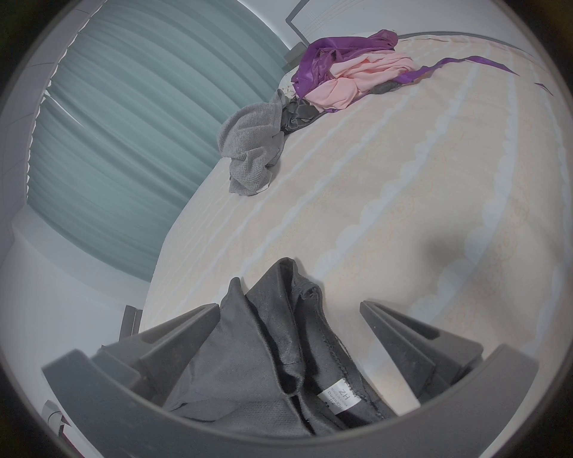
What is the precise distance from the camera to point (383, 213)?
0.368ft

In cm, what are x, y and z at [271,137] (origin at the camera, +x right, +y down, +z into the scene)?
(-3.3, -20.1, 30.8)

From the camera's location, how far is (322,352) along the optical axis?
3.55 inches

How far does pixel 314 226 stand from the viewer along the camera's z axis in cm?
15.3

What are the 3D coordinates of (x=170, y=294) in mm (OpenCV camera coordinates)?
(-358, 205, 388)

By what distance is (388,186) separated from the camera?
0.119 meters

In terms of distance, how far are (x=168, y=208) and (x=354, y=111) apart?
70.71 inches

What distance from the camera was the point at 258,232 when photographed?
0.697 ft

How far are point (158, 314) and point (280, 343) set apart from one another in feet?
1.961

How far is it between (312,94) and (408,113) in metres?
0.202

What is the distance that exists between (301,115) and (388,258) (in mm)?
356

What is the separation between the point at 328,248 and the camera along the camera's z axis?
13.2cm

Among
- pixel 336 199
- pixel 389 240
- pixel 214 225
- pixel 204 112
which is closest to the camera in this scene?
pixel 389 240

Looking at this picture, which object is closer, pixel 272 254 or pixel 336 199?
pixel 336 199

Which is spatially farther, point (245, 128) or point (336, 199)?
point (245, 128)

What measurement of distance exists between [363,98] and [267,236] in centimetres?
30.4

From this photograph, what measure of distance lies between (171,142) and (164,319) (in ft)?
4.635

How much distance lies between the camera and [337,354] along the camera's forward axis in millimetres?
83

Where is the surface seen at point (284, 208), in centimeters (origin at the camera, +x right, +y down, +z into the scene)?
(-0.2, -2.7, 20.1)

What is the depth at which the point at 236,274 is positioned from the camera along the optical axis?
0.201 m

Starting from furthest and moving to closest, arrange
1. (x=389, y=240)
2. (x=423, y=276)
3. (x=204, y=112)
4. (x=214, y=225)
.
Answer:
1. (x=204, y=112)
2. (x=214, y=225)
3. (x=389, y=240)
4. (x=423, y=276)

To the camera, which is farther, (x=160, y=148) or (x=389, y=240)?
(x=160, y=148)

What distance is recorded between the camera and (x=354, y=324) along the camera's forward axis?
0.089 metres
